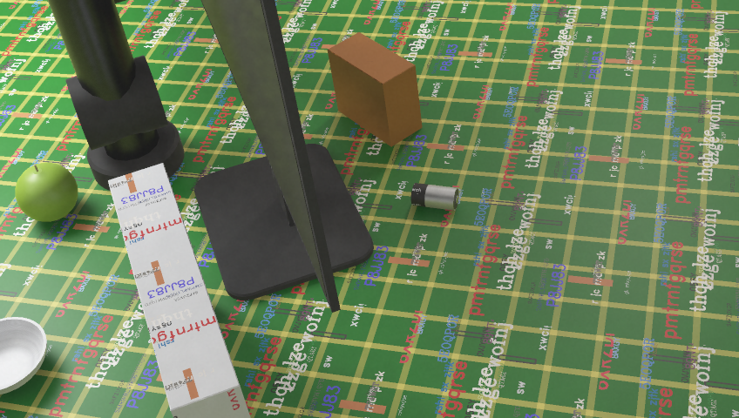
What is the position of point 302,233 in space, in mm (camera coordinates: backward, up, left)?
(-946, -22, 60)

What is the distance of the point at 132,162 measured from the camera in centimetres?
127.3

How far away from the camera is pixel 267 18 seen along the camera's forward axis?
2.329 feet

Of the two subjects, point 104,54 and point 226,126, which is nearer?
point 104,54

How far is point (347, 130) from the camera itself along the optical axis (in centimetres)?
132.4

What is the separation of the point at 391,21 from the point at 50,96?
1.605 ft

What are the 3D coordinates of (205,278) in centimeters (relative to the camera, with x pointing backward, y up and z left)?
(-116.3, -7.7, 18.2)

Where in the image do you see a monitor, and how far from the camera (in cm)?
(249, 188), 124.9 cm

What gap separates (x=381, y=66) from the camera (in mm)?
1249

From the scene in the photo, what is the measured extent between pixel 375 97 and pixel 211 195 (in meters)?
0.23

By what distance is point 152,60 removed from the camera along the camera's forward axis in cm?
149.4

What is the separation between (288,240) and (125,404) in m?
0.26

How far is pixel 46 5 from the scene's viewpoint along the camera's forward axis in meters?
1.65

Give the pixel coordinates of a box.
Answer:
(376, 88)

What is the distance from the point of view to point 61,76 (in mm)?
1494

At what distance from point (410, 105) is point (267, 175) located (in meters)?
0.19

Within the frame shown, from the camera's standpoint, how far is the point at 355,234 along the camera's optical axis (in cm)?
117.0

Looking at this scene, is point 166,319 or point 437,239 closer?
point 166,319

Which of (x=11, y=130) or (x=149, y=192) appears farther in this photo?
(x=11, y=130)
